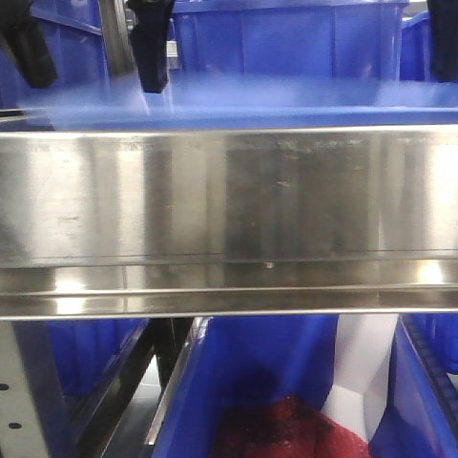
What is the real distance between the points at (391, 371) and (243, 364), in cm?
27.0
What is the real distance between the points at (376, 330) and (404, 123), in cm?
59.2
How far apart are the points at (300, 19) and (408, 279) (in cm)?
53.7
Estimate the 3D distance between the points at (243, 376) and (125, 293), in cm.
65.0
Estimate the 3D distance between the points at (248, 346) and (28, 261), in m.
0.66
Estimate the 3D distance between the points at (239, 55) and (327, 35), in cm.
13.4
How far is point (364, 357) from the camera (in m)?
0.83
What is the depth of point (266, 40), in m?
0.70
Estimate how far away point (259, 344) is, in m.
0.87
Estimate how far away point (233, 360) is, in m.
0.88
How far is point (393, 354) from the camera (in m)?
0.80
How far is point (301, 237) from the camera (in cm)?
24.2
